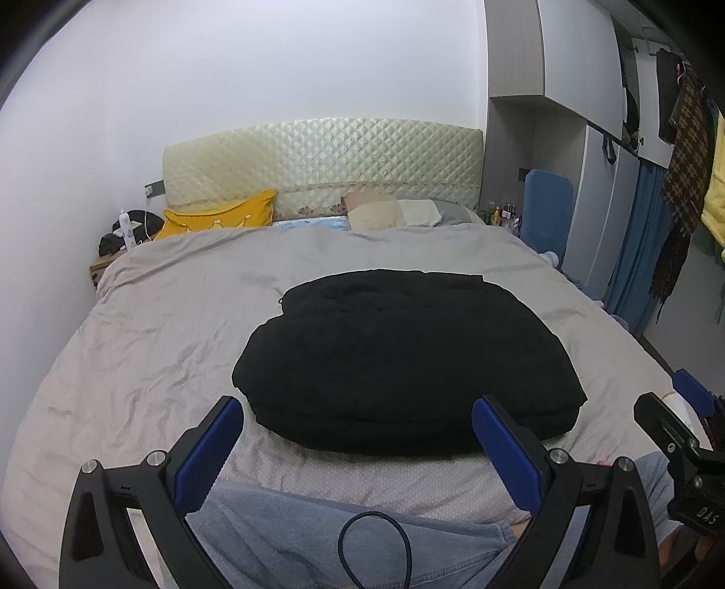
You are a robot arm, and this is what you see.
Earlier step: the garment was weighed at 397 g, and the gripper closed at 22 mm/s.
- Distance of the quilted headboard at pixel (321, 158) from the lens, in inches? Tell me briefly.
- Around 48.3 in.
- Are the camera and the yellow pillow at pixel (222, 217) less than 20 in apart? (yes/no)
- no
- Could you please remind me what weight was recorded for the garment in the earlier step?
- The garment's recorded weight was 397 g.
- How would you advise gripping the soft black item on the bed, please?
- Pinch a loose edge and lift gently.
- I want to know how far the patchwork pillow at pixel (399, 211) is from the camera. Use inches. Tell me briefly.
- Somewhere near 45.9 in.
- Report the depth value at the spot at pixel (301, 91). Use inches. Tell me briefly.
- The camera is 41.6 in from the spot at pixel (301, 91).
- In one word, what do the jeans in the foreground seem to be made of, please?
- Denim
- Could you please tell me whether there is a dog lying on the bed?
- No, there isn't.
